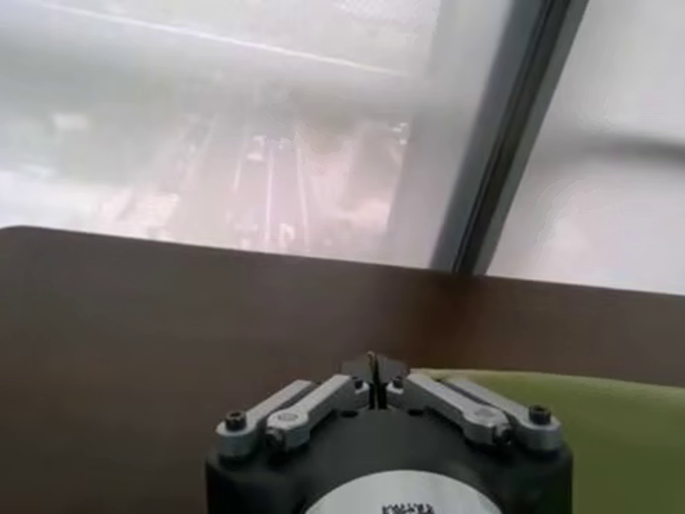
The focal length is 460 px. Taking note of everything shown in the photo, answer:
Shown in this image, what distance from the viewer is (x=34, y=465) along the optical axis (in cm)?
24.6

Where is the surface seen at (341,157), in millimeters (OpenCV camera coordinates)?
(-1, -132, 609)

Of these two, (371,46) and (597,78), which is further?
(597,78)

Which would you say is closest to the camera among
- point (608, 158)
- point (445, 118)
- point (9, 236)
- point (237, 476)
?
point (237, 476)

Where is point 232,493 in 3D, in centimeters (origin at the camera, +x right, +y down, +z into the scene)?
(-3.3, 7.2, 13.9)

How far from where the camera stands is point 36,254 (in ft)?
1.315

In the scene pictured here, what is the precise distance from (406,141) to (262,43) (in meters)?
0.214

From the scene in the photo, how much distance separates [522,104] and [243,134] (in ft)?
1.184

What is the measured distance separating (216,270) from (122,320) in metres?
0.099

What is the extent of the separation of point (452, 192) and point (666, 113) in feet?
1.075

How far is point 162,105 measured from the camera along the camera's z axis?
1.809ft

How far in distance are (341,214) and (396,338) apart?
0.296m

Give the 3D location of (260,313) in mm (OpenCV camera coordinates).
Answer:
(-68, 47, 386)

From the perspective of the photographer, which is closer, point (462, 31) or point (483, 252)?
point (462, 31)

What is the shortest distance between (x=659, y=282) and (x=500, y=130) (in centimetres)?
45.1

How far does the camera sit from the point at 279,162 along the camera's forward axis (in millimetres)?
603

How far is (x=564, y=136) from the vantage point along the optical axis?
0.640 metres

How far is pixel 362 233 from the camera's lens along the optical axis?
26.27 inches

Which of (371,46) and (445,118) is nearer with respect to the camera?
(371,46)

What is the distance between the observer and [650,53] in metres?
0.593

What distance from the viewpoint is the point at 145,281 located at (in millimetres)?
396

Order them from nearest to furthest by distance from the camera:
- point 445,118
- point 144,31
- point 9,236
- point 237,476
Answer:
point 237,476
point 9,236
point 144,31
point 445,118

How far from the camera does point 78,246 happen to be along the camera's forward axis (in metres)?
0.421
